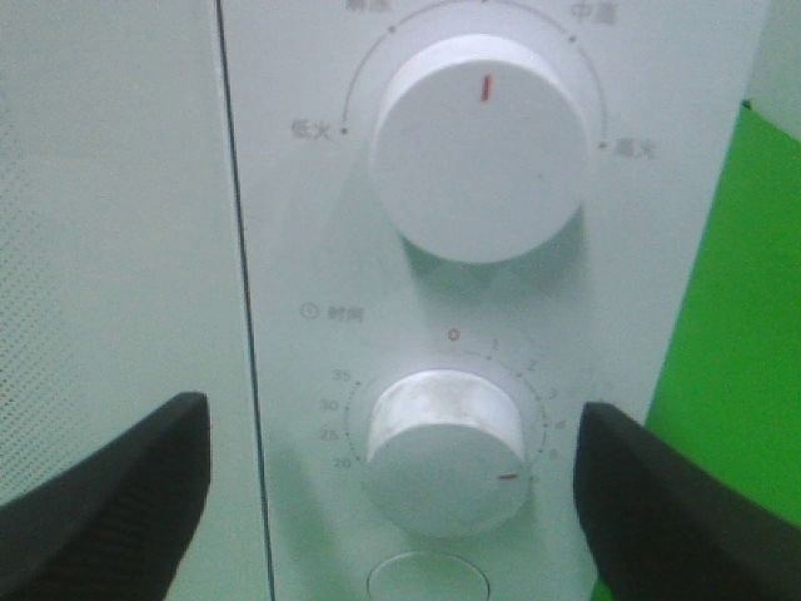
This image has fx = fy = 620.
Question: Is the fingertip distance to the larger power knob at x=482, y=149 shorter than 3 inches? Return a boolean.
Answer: True

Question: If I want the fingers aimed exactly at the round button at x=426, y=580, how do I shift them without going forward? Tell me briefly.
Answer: 0.3 inches right and 2.8 inches down.

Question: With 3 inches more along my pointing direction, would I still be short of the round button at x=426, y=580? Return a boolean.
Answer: False

